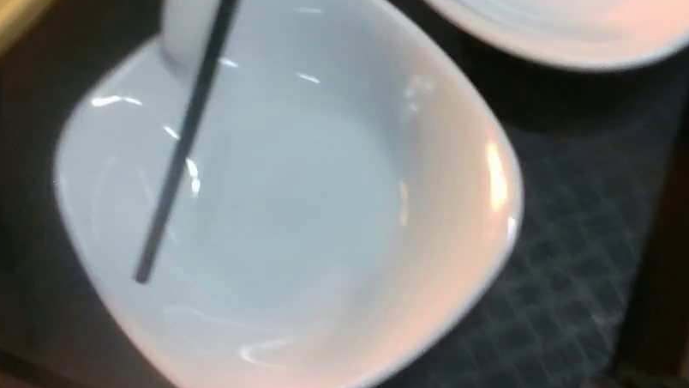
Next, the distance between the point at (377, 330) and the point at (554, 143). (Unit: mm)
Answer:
Approximately 92 mm.
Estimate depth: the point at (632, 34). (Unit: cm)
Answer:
Around 26.0 cm.
